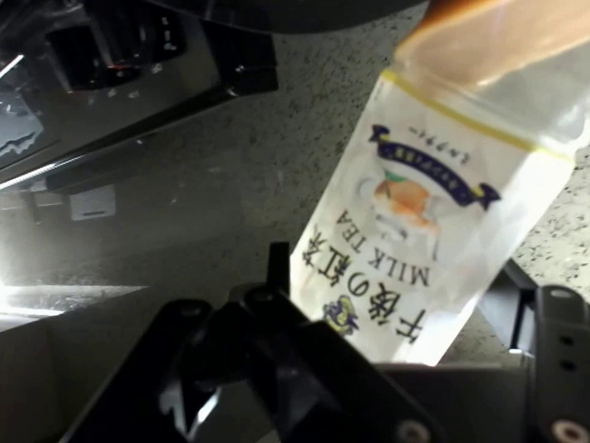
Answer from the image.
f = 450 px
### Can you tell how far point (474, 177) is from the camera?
11.9 cm

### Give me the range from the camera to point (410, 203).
12.7 cm

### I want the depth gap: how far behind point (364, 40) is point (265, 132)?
8.6 cm

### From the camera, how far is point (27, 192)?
88.1 cm

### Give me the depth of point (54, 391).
94.2 cm

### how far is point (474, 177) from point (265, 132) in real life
36.4 cm

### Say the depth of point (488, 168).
11.8 cm

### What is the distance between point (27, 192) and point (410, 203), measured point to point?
93.4 cm

